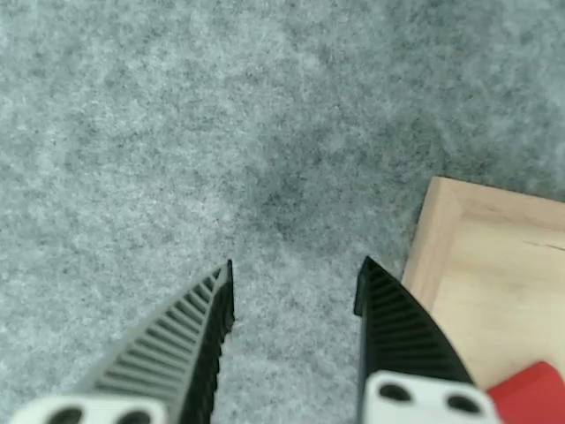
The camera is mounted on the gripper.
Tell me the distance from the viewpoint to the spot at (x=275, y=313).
14.3cm
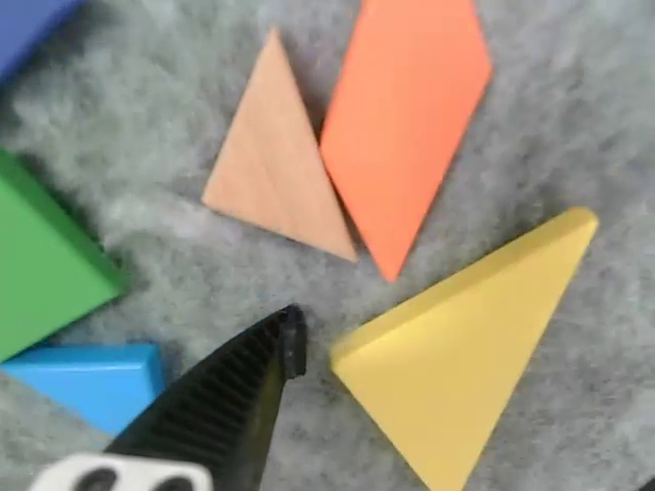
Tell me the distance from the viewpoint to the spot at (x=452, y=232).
12.4cm
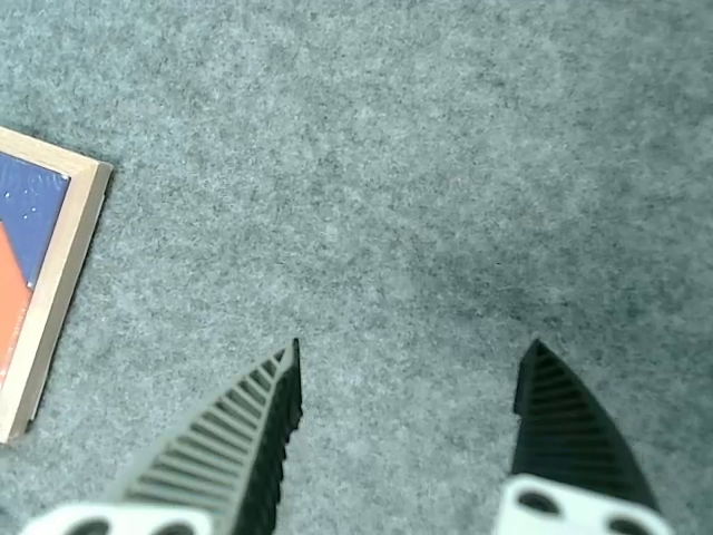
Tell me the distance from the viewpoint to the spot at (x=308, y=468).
17.6cm
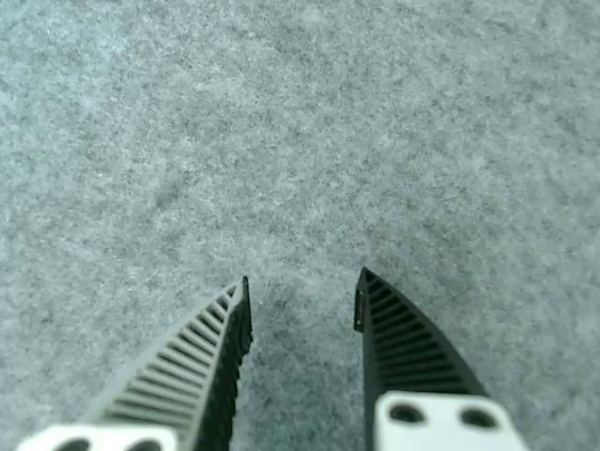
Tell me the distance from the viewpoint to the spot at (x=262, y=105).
17.9cm
